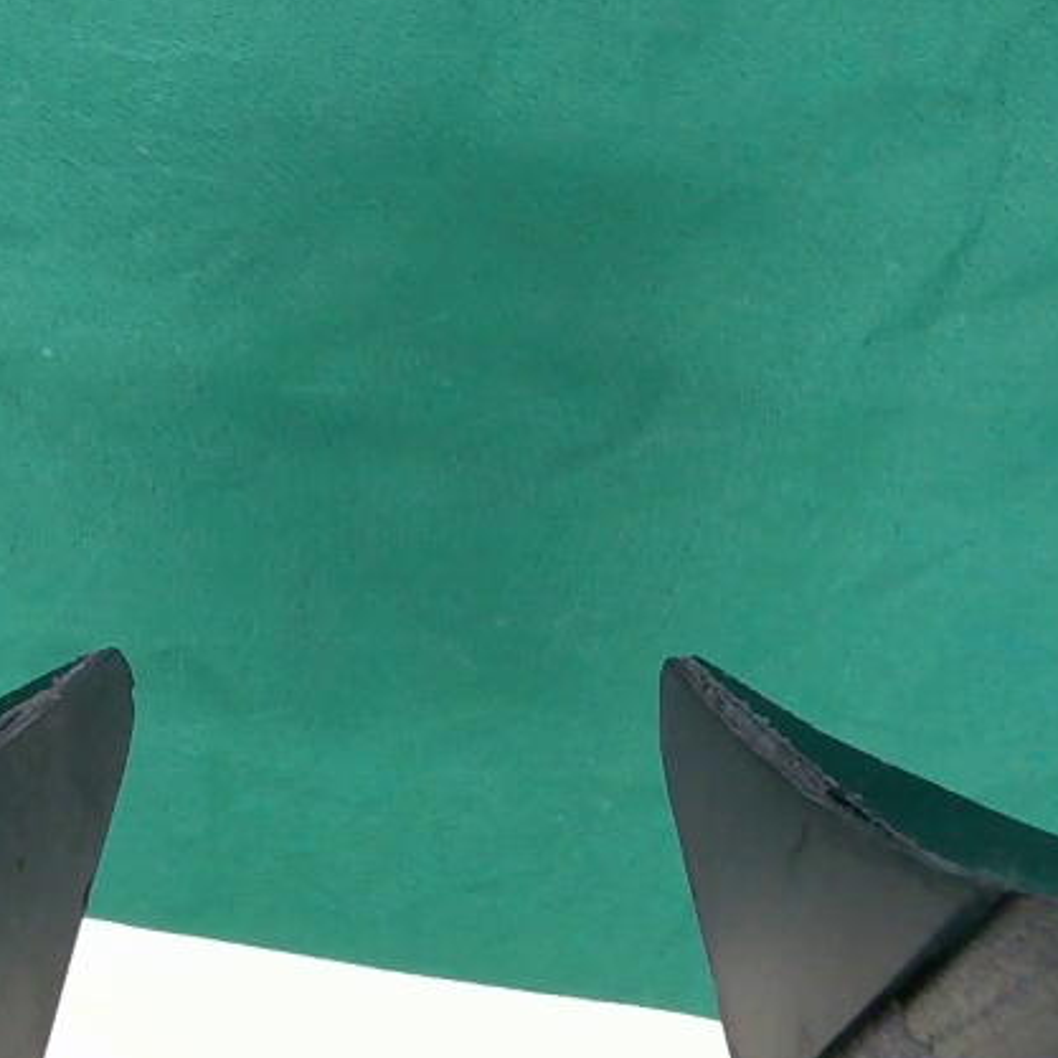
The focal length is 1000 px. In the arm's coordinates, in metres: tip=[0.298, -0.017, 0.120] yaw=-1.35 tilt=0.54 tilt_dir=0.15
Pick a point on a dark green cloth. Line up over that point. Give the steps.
Dark green cloth: pixel (412, 338)
Going straight down, the gripper lands at: (399, 483)
Error right in the image ≈ 0.003 m
Error up in the image ≈ 0.036 m
Image right, in the arm's axes = (cos(yaw), sin(yaw)) = (cos(-1.35), sin(-1.35)) = (0.219, -0.976)
Image up, in the arm's axes = (-sin(yaw), cos(yaw)) = (0.976, 0.219)
Move = error right · image right + error up · image up = 0.003 · (0.219, -0.976) + 0.036 · (0.976, 0.219) = (0.036, 0.005) m
New position = tip + move = (0.298, -0.017) + (0.036, 0.005) = (0.334, -0.012) m
Distance to move = √(0.036² + 0.005²) = 0.036 m
Lined up before the move (within 0.02 m)? 0.036 ≥ 0.02, so no
